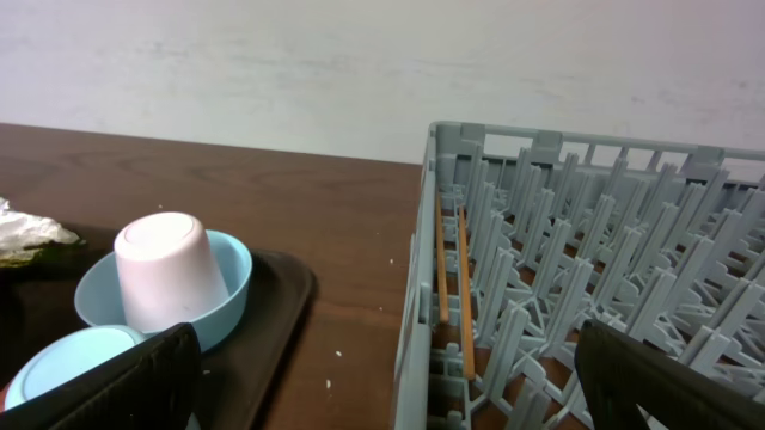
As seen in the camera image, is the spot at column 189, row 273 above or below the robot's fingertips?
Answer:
In the camera image, the spot at column 189, row 273 is above the robot's fingertips.
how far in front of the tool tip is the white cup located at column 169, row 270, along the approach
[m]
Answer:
0.138 metres forward.
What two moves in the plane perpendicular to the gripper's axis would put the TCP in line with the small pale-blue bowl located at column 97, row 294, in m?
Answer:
To center the small pale-blue bowl located at column 97, row 294 on the tool axis, the gripper moves 0.204 metres left and 0.097 metres down.
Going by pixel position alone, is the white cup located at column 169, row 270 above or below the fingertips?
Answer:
The white cup located at column 169, row 270 appears above the fingertips in the picture.
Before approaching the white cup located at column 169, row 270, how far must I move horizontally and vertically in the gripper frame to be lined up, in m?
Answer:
The alignment correction needed for the white cup located at column 169, row 270 in the gripper's frame is 0.136 metres left and 0.066 metres down.
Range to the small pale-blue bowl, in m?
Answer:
0.277 metres, roughly.
